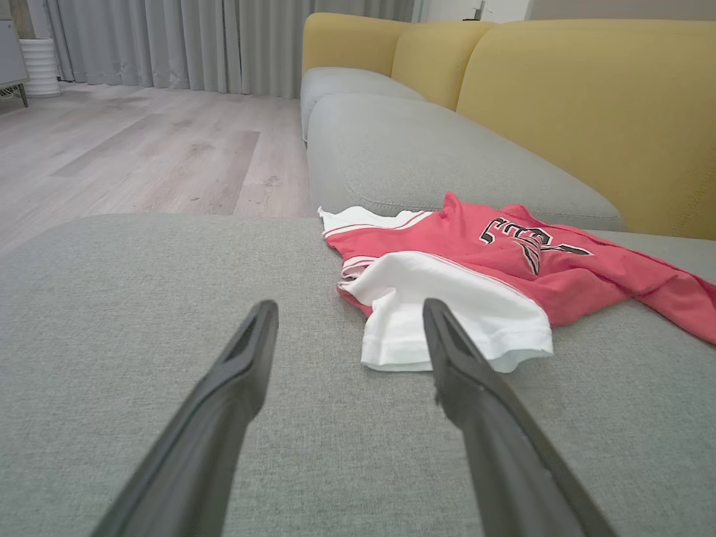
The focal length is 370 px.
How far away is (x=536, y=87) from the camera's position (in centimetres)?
104.3

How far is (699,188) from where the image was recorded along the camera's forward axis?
0.623 meters

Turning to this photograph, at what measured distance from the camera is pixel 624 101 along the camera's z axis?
0.757 metres

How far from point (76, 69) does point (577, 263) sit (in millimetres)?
3991

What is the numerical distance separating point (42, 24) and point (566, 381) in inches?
160.61

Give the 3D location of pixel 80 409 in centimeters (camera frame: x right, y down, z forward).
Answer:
(-14.8, 7.5, 18.4)

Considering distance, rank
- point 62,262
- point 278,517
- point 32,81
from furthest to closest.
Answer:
point 32,81
point 62,262
point 278,517

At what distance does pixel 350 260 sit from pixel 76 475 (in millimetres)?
227

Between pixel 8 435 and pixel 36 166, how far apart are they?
68.17 inches

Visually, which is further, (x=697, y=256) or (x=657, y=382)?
(x=697, y=256)

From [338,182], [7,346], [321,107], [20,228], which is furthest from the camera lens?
[321,107]

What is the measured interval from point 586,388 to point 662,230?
633mm

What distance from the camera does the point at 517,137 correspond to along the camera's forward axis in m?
1.119

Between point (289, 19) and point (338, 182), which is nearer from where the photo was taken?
point (338, 182)

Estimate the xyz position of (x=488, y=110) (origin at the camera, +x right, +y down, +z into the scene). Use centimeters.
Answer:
(45.5, -55.4, 129.5)

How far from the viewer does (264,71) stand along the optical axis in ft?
10.488

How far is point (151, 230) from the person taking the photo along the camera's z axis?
0.368 metres

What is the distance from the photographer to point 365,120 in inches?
38.26

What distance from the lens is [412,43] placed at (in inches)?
82.98

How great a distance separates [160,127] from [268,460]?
2.347m

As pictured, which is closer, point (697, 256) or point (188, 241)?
point (188, 241)

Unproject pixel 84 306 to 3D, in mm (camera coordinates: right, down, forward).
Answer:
(-197, 27, 254)

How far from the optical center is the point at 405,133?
870 mm
